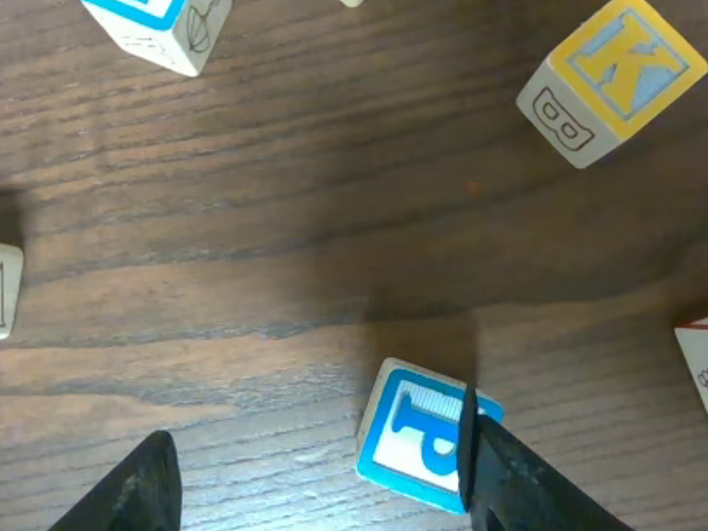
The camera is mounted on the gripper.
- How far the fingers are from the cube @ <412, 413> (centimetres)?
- about 5.2 centimetres
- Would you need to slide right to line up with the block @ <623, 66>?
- yes
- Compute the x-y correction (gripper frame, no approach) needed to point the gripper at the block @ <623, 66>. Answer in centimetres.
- right: 8.1 centimetres / up: 5.9 centimetres
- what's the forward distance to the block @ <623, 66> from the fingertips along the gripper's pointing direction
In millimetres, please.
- about 81 millimetres
